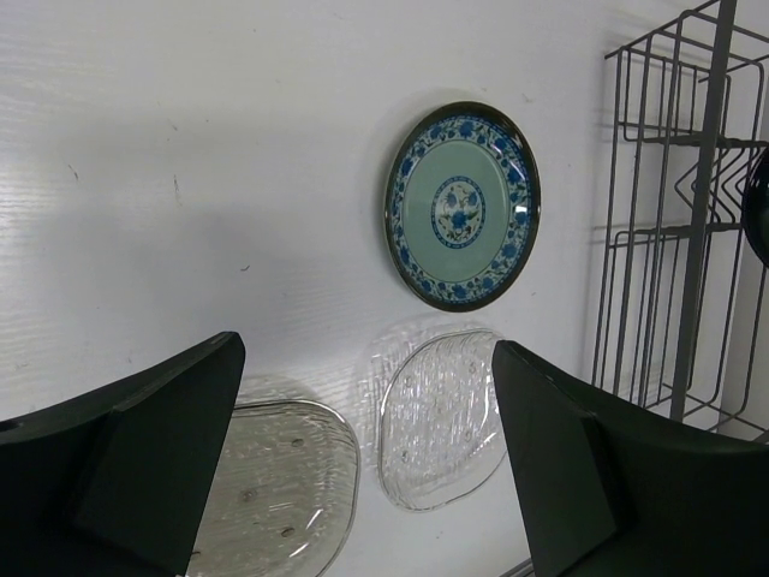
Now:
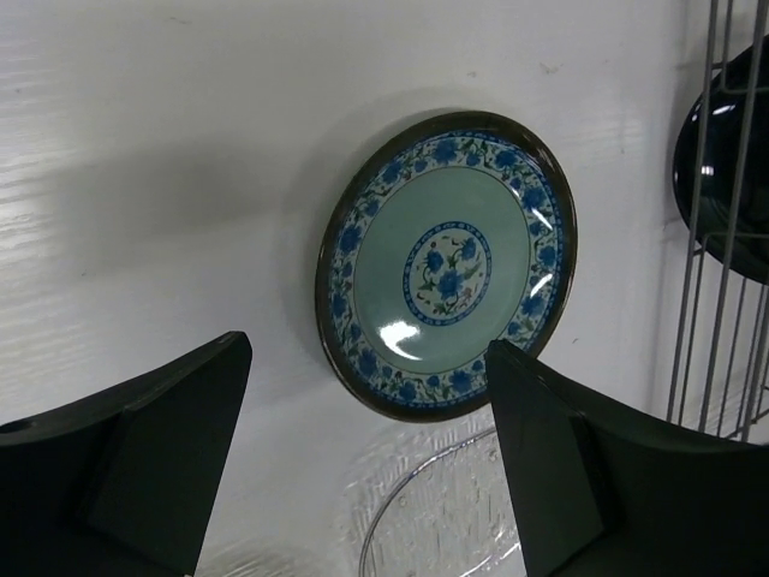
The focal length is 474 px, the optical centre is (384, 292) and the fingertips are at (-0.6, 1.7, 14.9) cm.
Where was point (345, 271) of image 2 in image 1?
[400, 187]
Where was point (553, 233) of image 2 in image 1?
[525, 202]
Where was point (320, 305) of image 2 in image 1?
[387, 202]
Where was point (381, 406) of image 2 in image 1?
[411, 285]
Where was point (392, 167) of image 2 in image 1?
[435, 129]
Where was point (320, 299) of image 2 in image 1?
[387, 198]
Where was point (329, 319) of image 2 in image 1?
[389, 213]
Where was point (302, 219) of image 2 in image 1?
[378, 149]
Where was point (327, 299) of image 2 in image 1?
[390, 200]
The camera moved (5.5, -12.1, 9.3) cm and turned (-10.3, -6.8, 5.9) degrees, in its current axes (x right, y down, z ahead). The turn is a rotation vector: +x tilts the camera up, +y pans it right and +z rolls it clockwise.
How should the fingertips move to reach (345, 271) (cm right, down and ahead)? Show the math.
Same point in image 1: (400, 187)
Lens distortion: small
Without the rotation = (400, 187) rotated by (10.3, 6.8, -5.9) degrees = (443, 87)
Shift in y = 87 - 271 = -184 px
Pixels from centre = 87 - 292 = -205 px
Depth = (focal length × move down - pixels from centre × move ahead) / shift = (474 × (-12.1) - (-205) × 9.3) / (-184) = (-5735.4 - (-1906.5)) / (-184) = -3828.9 / (-184) = 20.8 cm
Right of the camera = (x - centre x) × depth / focal length = (345 - 384) × 20.8 / 474 = -1.7 cm
Down from the camera = (y - centre y) × depth / focal length = (271 - 292) × 20.8 / 474 = -0.9 cm
Offset = (right, down, depth) - fingertips = (-1.7, -0.9, 20.8) - (-0.6, 1.7, 14.9) = (-1.1, -2.6, 5.9) cm
Would the fingertips close on that exact spot? no
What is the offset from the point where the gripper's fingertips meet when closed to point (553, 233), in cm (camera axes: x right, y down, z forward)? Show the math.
Same point in image 1: (525, 202)
Lens distortion: small
Without the rotation = (525, 202) rotated by (10.3, 6.8, -5.9) degrees = (583, 84)
Shift in y = 84 - 233 = -149 px
Pixels from centre = 84 - 292 = -208 px
Depth = (focal length × move down - pixels from centre × move ahead) / shift = (474 × (-12.1) - (-208) × 9.3) / (-149) = (-5735.4 - (-1934.4)) / (-149) = -3801 / (-149) = 25.5 cm
Right of the camera = (x - centre x) × depth / focal length = (553 - 384) × 25.5 / 474 = 9.1 cm
Down from the camera = (y - centre y) × depth / focal length = (233 - 292) × 25.5 / 474 = -3.2 cm
Offset = (right, down, depth) - fingertips = (9.1, -3.2, 25.5) - (-0.6, 1.7, 14.9) = (9.7, -4.9, 10.6) cm
Would the fingertips close on that exact spot? no
